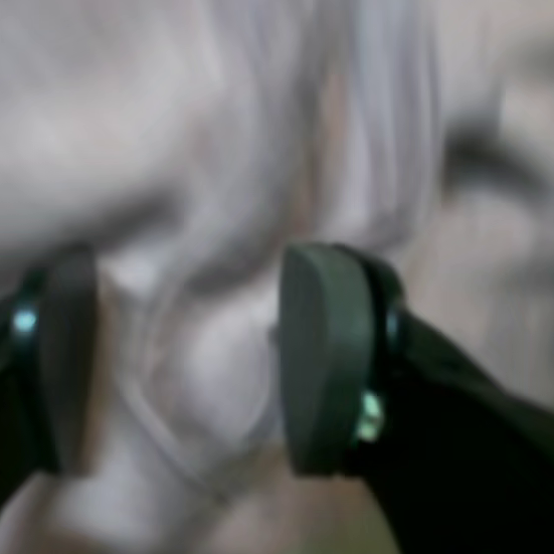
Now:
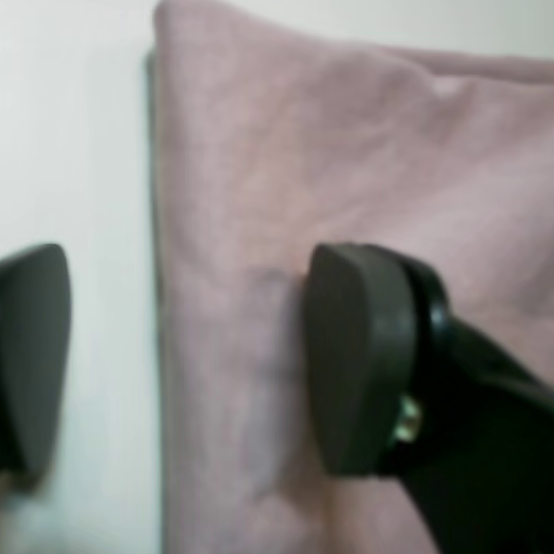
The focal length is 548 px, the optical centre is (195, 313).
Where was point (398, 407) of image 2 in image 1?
on the gripper
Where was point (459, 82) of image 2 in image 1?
out of view
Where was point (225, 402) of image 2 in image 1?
moved
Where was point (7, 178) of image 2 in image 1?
out of view
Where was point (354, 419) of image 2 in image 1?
on the gripper
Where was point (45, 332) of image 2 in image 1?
on the gripper
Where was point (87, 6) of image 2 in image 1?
out of view
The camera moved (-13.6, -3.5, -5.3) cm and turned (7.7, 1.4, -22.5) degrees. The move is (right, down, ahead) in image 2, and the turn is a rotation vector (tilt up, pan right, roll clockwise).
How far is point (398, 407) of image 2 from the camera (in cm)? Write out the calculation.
Match in image 1: it moves with the camera, so can't triangulate
Estimated depth ≈ 8.4 cm
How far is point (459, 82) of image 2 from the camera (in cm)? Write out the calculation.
Match in image 1: out of view, so can't triangulate
Estimated depth ≈ 13.9 cm
